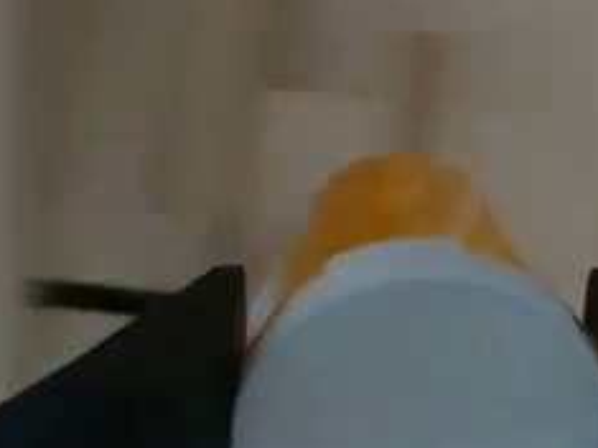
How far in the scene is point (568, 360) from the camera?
0.09m

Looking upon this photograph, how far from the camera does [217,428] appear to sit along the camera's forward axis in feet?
0.30

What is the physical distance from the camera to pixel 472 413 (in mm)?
93

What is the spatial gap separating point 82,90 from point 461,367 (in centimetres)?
25.3

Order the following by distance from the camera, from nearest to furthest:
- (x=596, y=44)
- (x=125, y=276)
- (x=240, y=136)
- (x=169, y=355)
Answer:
(x=169, y=355)
(x=596, y=44)
(x=240, y=136)
(x=125, y=276)

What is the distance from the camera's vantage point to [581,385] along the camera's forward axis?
9.1cm

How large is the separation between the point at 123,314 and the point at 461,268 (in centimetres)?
26.3

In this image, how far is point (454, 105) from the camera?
29.3cm

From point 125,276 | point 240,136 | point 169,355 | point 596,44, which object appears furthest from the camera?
point 125,276

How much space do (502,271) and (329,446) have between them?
28mm

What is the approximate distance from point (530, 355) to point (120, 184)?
25.1 cm

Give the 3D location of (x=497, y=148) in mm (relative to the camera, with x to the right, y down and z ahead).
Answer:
(73, -27, 295)

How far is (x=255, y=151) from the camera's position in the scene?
310 millimetres

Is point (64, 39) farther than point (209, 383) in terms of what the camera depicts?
Yes

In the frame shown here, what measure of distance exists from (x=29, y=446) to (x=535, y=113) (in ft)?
0.84

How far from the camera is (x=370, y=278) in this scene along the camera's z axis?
0.302ft

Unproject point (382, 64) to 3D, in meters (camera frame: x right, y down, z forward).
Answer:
(0.031, -0.058, 0.294)

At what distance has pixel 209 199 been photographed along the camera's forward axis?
31.8 centimetres

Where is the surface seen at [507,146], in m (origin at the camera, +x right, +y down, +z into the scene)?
(0.076, -0.028, 0.294)

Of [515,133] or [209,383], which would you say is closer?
[209,383]

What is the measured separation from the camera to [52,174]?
0.33 m

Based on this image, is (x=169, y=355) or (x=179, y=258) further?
(x=179, y=258)

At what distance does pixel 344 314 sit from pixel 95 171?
0.25 metres
